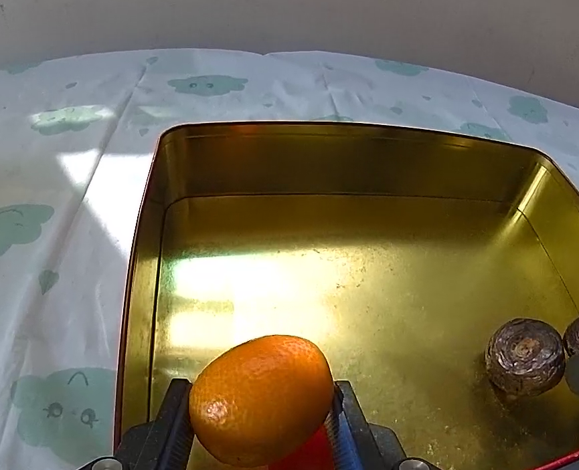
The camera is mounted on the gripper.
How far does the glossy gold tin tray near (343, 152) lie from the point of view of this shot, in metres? The distance from the camera to the glossy gold tin tray near (343, 152) is 0.219 metres.
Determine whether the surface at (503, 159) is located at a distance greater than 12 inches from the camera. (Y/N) N
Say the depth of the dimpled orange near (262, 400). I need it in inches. Measured from the camera, the dimpled orange near (262, 400) is 3.7 inches away.
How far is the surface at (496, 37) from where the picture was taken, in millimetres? From the lens, the surface at (496, 37) is about 498 millimetres away.
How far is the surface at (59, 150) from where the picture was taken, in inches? The range from the camera to the surface at (59, 150) is 10.3 inches.
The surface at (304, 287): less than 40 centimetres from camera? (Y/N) Y
